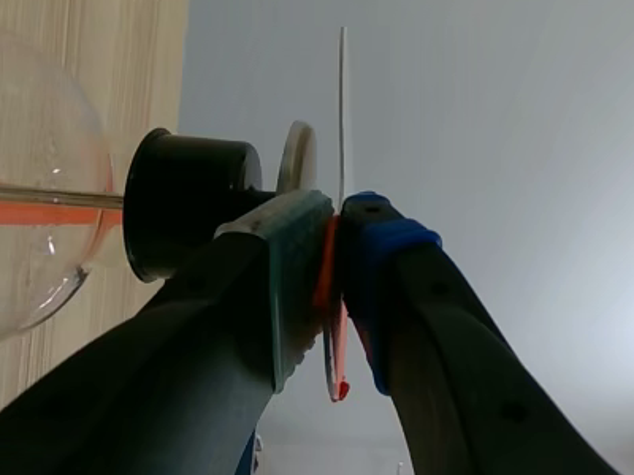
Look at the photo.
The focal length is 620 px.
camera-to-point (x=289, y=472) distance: 2.67 metres
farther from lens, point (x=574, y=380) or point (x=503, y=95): Point (x=574, y=380)
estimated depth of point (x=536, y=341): 1.88 metres
